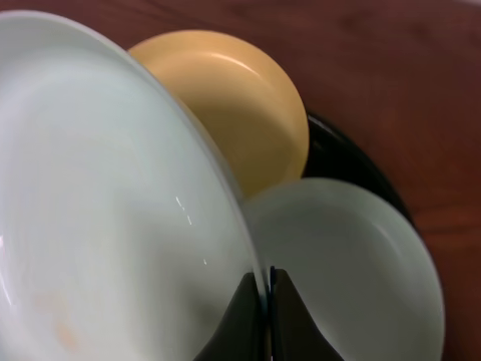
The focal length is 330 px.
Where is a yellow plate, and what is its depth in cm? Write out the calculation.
Pixel: (231, 84)
Edges: (182, 31), (299, 177)
Size in pixels = √((299 − 182)² + (177 − 31)²) = 187 px
Physical size ≈ 16.6 cm
Distance = focal length × physical size / size in pixels = 330 × 16.6 / 187 = 29.3 cm
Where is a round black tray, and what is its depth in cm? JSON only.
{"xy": [338, 161], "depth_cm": 30.5}
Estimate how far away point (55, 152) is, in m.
0.142
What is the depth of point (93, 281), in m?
0.152
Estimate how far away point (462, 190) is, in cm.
32.2
